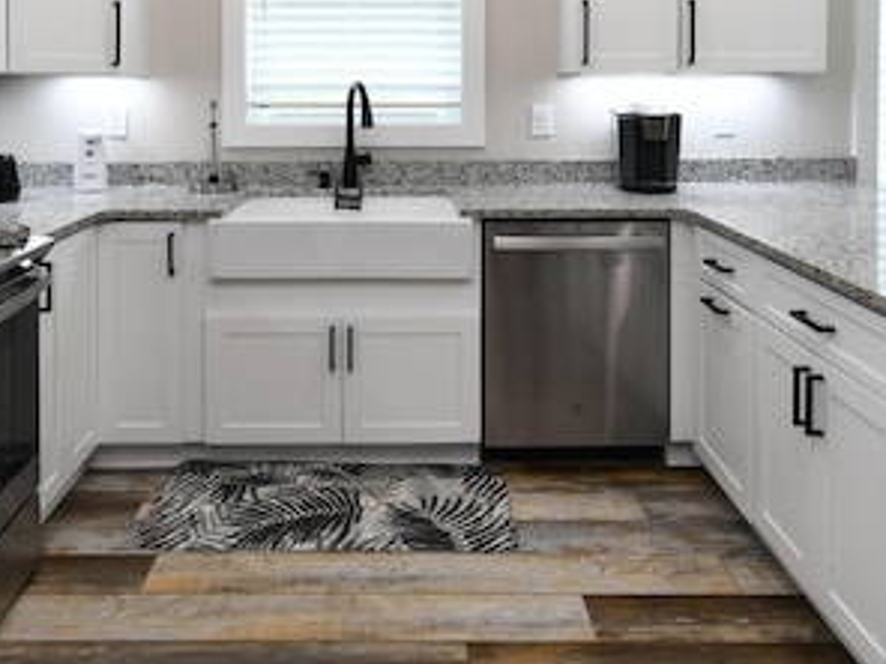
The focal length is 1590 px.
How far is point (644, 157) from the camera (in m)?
5.16
